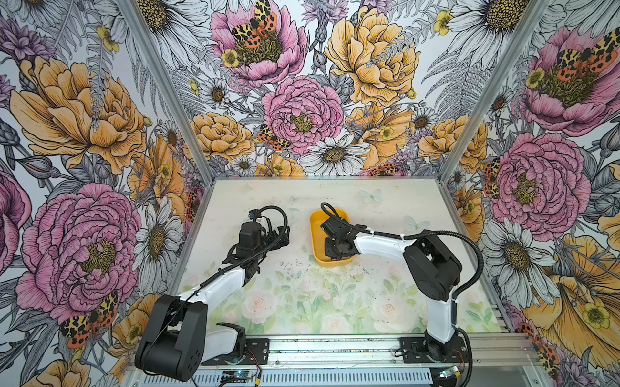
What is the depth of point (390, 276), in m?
0.92
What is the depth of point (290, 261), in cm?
95.4
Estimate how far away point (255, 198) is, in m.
1.17
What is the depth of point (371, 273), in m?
0.92
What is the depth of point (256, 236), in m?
0.70
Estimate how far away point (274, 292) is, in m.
0.87
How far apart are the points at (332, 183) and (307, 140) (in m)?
0.26
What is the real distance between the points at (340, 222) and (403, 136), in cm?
61.5
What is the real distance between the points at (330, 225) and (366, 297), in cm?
30.9
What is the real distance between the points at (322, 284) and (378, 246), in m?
0.36
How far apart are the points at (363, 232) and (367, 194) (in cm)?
53.7
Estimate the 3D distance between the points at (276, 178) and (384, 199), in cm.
56.0
